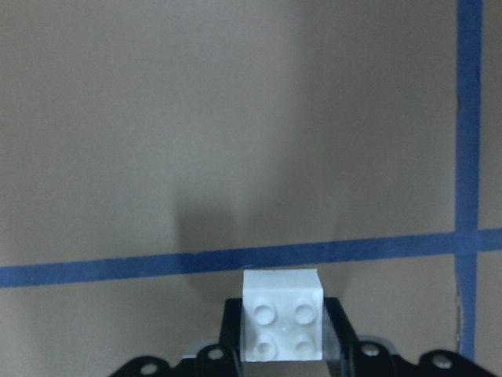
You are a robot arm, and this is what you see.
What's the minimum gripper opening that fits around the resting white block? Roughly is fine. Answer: ~3 cm
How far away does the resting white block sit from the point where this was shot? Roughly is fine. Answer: ~14 cm
